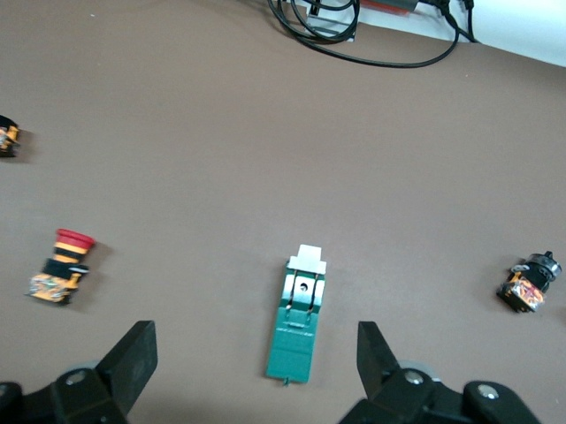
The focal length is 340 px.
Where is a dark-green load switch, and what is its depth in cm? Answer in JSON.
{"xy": [303, 286], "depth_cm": 35.4}
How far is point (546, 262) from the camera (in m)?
0.391
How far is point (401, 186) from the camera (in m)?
0.446
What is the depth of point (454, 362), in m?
0.379
